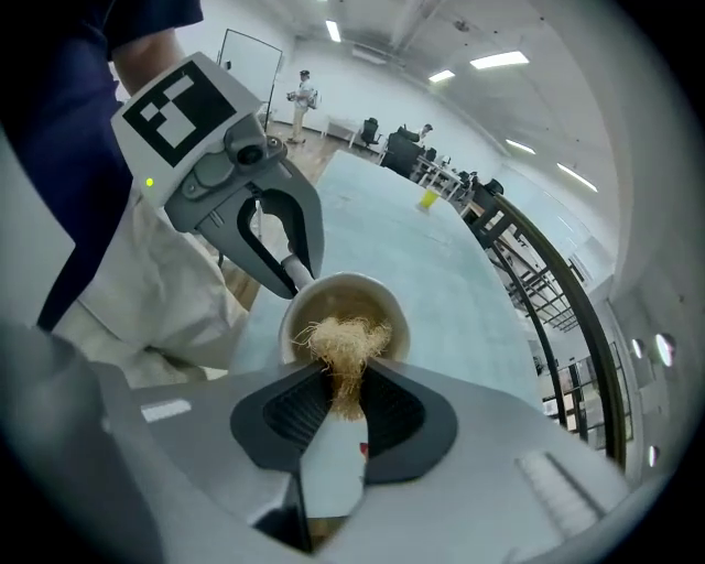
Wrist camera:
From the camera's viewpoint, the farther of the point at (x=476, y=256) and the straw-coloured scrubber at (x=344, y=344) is the point at (x=476, y=256).
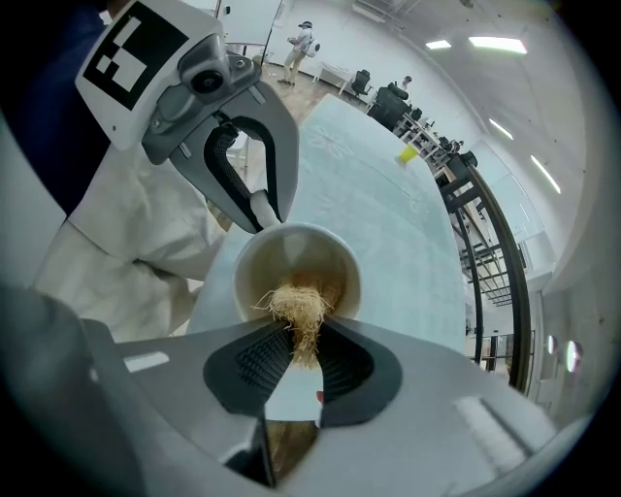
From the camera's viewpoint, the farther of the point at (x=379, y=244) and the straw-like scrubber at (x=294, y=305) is the point at (x=379, y=244).
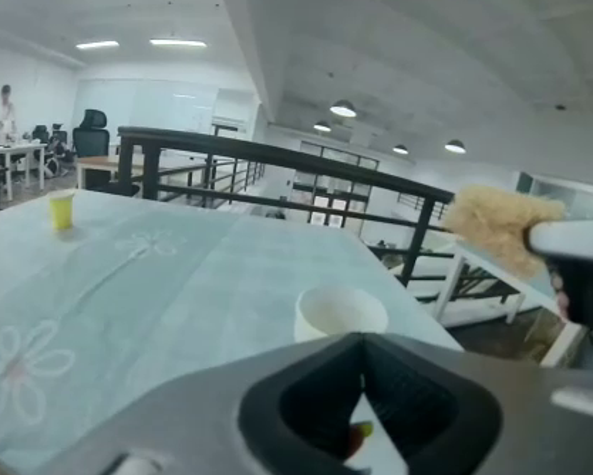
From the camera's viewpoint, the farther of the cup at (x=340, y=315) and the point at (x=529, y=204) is the cup at (x=340, y=315).
